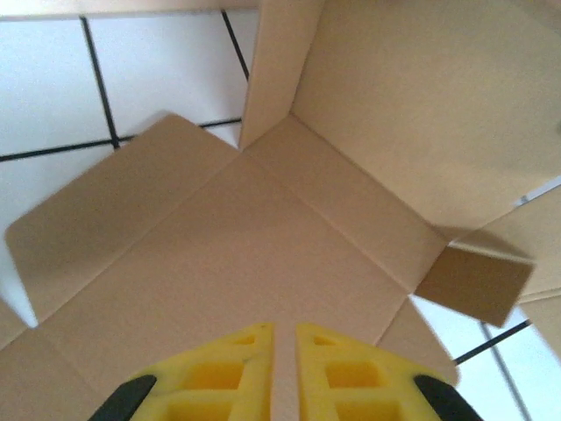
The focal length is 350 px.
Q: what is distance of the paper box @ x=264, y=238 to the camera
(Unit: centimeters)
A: approx. 21.9 cm
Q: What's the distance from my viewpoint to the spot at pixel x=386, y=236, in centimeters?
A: approx. 24.2 cm
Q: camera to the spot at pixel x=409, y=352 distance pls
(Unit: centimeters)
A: approx. 21.9 cm
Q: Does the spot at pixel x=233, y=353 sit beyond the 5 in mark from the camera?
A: no
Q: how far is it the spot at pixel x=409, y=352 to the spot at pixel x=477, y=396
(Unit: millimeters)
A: approx. 54 mm
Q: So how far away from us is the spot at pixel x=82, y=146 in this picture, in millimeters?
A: approx. 207 mm
